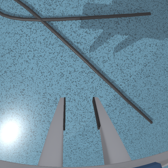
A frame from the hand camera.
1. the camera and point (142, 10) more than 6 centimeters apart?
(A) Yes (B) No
A
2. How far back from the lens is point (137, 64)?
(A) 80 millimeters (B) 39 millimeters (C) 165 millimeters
C
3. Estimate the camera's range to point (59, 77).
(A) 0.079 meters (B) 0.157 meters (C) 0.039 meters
B
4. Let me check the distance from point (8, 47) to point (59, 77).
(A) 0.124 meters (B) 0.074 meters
B
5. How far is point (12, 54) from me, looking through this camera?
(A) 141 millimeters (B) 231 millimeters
A
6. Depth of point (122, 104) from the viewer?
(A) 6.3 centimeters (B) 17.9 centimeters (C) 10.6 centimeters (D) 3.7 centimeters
B
